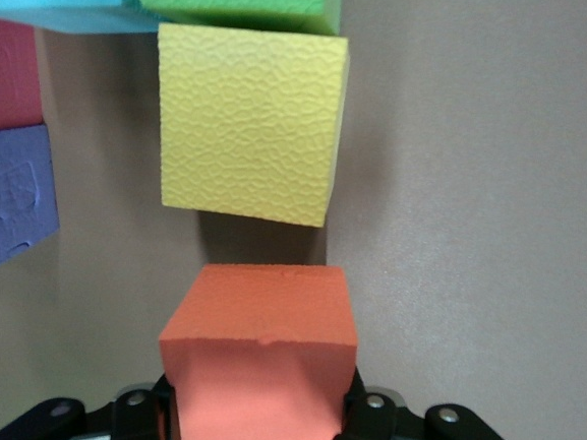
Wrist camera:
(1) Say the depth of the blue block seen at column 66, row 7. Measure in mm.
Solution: 134 millimetres
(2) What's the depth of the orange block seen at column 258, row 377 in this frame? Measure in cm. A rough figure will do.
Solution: 12 centimetres
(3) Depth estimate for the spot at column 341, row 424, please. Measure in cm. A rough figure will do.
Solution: 12 centimetres
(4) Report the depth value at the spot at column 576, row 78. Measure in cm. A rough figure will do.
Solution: 17 centimetres
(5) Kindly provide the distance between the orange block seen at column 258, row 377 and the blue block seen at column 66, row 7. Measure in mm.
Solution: 138 millimetres
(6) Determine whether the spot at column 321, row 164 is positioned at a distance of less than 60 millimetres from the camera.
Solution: no
